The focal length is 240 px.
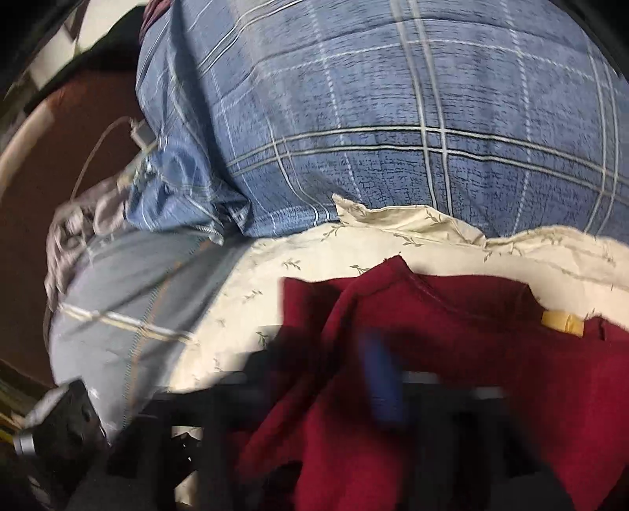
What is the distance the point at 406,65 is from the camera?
0.374 ft

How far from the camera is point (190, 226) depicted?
30.0 cm

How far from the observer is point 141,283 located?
0.259 m

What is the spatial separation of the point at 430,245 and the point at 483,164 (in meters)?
0.076

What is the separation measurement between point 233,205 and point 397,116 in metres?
0.232

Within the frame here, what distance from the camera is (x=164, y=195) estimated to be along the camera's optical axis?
280 mm

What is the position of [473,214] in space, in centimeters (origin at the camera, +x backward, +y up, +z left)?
(-16.2, 4.1, -12.2)

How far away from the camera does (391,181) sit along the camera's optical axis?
0.589 feet

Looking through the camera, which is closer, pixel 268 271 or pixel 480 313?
pixel 480 313

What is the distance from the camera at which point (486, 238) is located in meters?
0.164

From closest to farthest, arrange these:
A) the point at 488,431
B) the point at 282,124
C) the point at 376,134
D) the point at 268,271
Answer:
the point at 488,431 < the point at 376,134 < the point at 282,124 < the point at 268,271

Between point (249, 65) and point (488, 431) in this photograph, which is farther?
point (249, 65)

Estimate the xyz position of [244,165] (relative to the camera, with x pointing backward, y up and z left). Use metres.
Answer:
(-0.253, 0.116, 0.086)

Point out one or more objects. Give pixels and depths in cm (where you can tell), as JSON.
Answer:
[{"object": "grey-blue pillow", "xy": [130, 295], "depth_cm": 25.0}, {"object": "brown floor", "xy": [47, 165]}, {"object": "red garment", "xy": [452, 354], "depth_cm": 11.0}, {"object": "blue plaid blanket", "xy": [393, 118], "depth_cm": 14.4}, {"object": "cream sheet", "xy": [393, 244], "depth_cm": 18.6}]

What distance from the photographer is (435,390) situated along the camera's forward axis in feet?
0.216

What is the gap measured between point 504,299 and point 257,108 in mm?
262

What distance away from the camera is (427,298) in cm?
13.7

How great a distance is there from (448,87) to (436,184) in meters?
0.075
